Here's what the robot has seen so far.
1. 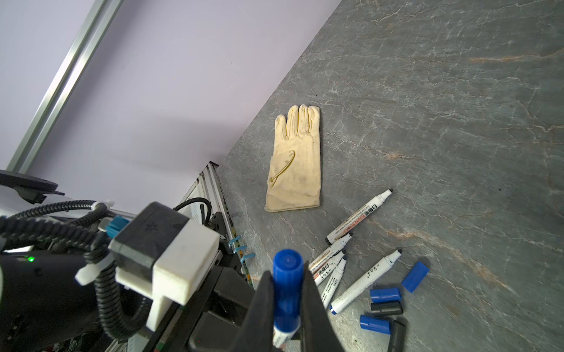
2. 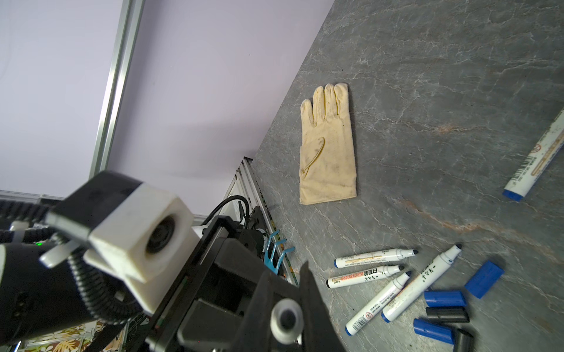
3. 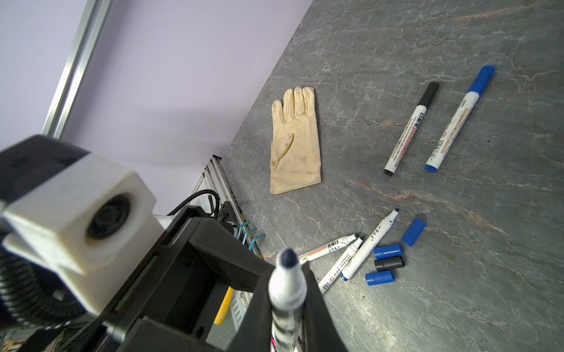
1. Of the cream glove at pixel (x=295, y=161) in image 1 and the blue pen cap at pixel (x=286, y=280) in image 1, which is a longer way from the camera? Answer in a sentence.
The farther one is the cream glove.
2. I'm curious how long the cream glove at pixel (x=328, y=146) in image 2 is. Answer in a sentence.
It comes to about 0.236 m.
